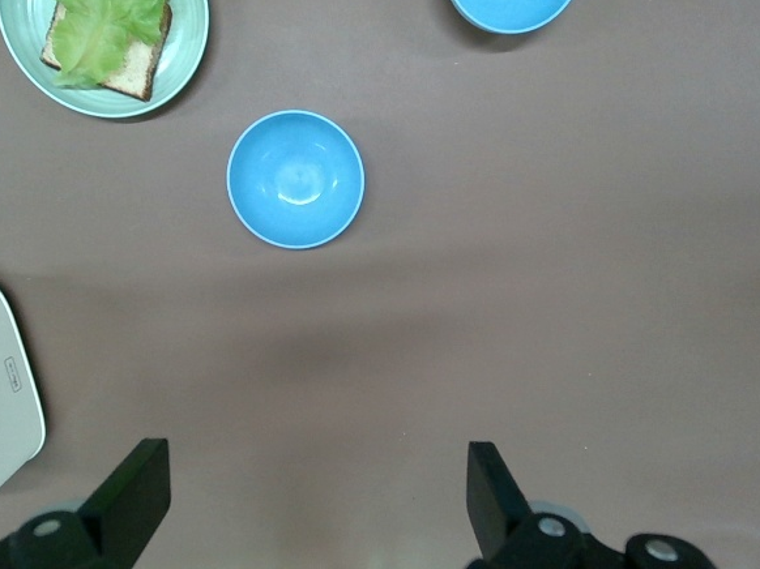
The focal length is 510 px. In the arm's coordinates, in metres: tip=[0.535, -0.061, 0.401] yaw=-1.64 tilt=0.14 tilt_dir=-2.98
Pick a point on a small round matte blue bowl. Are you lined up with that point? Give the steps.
Small round matte blue bowl: at (294, 170)
Going straight down, the gripper lands at: (330, 235)
Offset right in the image ≈ -0.035 m
Offset up in the image ≈ 0.073 m
Image right, in the arm's axes = (cos(yaw), sin(yaw)) = (cos(-1.64), sin(-1.64)) = (-0.069, -0.998)
Image up, in the arm's axes = (-sin(yaw), cos(yaw)) = (0.998, -0.069)
Move = offset right × image right + offset up × image up = -0.035 × (-0.069, -0.998) + 0.073 × (0.998, -0.069) = (0.075, 0.030) m
New position = tip + move = (0.535, -0.061) + (0.075, 0.030) = (0.610, -0.031) m
Length of the move = √(0.075² + 0.030²) = 0.081 m
Lined up (within 0.02 m)? 0.081 ≥ 0.02, so no
